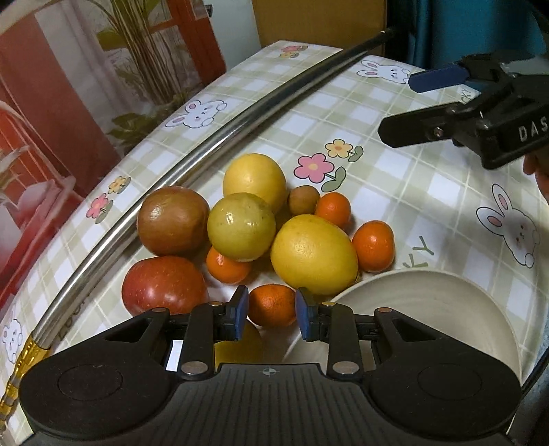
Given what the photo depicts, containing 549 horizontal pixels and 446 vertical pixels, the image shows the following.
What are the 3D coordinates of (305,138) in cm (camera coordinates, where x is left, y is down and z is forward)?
(-4.0, -10.7, 28.1)

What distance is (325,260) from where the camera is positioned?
158mm

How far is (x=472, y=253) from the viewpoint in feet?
0.597

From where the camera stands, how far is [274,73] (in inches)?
14.99

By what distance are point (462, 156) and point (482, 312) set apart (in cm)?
19.4

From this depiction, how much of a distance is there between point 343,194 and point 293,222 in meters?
0.089

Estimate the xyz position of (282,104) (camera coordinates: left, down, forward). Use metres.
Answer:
(-0.016, -0.164, 0.302)

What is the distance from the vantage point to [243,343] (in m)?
0.144

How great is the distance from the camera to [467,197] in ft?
0.688

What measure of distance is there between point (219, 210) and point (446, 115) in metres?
0.143

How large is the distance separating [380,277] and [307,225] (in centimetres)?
6.3

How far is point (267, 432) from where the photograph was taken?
4.0 centimetres

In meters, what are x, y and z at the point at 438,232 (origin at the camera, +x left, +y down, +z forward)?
(-0.154, 0.001, 0.199)

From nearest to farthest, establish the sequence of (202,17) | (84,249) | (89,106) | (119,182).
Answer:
(84,249)
(119,182)
(89,106)
(202,17)

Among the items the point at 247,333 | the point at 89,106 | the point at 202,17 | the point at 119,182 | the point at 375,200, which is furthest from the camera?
the point at 202,17

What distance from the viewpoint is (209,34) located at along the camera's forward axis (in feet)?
1.681

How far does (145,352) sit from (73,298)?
0.732ft

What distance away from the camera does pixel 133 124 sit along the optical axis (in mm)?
490

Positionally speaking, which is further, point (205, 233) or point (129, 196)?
point (129, 196)

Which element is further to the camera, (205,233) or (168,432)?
(205,233)

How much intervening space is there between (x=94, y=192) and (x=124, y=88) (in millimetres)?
277

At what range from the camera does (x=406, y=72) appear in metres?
0.339

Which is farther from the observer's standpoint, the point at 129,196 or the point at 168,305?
the point at 129,196
